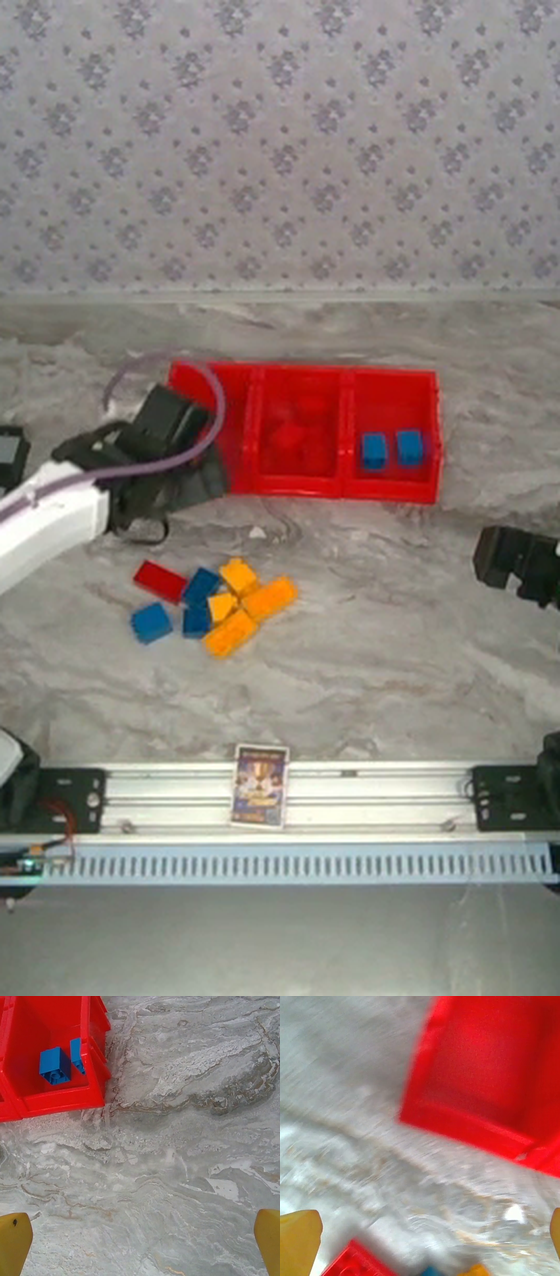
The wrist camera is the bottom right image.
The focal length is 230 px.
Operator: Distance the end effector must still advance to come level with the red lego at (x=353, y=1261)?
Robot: 0.043m
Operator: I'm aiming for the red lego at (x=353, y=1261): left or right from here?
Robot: left
